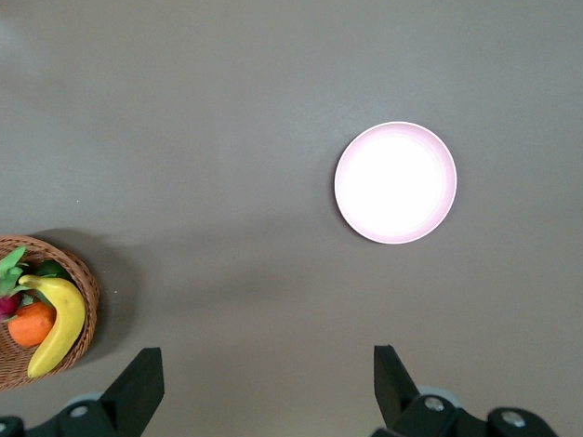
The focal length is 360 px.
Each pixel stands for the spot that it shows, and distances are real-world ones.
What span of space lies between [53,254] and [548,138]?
81.4 cm

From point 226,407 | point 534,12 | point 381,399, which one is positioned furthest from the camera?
point 226,407

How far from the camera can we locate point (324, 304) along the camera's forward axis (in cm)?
63.0

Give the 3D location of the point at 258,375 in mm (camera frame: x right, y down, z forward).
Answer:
(-59, 286, 651)

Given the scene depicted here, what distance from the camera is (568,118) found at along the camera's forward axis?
1.897 feet

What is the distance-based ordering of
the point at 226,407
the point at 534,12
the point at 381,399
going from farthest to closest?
the point at 226,407, the point at 534,12, the point at 381,399

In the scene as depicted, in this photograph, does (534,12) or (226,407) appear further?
(226,407)

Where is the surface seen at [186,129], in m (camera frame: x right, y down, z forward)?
(-0.174, -0.148, 0.599)

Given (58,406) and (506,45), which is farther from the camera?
(58,406)

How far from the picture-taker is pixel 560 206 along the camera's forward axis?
0.60 meters

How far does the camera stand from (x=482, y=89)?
1.891 feet

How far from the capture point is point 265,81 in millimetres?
585

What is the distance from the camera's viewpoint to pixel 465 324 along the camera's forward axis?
62.7 centimetres

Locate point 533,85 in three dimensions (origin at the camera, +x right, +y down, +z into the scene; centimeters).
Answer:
(38.8, -21.4, 57.3)

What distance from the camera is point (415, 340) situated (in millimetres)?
634

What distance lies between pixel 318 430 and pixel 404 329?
249 millimetres

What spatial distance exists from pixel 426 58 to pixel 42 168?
2.187 ft

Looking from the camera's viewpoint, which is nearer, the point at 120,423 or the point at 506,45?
the point at 120,423

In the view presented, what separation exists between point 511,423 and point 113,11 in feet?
2.33

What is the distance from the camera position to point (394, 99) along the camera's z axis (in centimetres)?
58.2

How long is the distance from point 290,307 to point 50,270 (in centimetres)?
39.0

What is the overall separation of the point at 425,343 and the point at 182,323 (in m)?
0.43

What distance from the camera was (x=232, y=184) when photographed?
60.8cm
